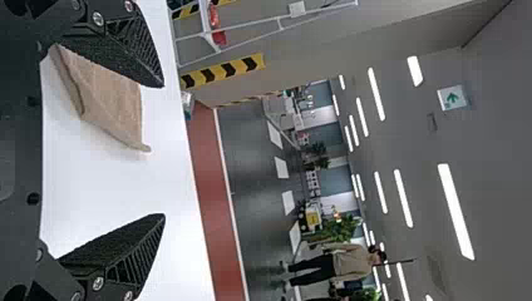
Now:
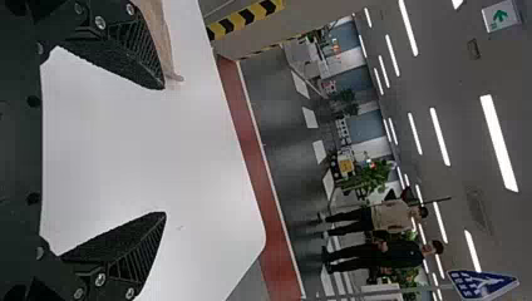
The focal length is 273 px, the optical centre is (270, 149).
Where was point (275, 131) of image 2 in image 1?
[245, 179]
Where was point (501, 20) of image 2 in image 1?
[453, 101]
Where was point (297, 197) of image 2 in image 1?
[262, 249]
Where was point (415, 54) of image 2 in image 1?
[382, 119]
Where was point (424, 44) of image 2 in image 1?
[390, 112]
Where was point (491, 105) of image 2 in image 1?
[448, 174]
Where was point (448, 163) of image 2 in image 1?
[411, 225]
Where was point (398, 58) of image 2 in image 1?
[367, 120]
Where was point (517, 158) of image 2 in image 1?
[471, 227]
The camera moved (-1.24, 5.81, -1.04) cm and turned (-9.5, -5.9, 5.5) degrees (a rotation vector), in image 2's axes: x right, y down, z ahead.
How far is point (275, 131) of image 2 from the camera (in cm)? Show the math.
In image 1: (245, 179)
Lens distortion: small
With the camera's turn undone = (245, 179) rotated by (9.5, 5.9, -5.5) degrees = (274, 134)
Shift in y = 134 - 131 = 3 px, too small to triangulate
Depth by eye ≈ 395.0 cm
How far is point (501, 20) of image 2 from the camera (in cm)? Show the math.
In image 1: (453, 101)
Lens distortion: small
With the camera's turn undone = (453, 101) rotated by (9.5, 5.9, -5.5) degrees = (500, 25)
Shift in y = 25 - 20 = 5 px, too small to triangulate
Depth by eye ≈ 242.5 cm
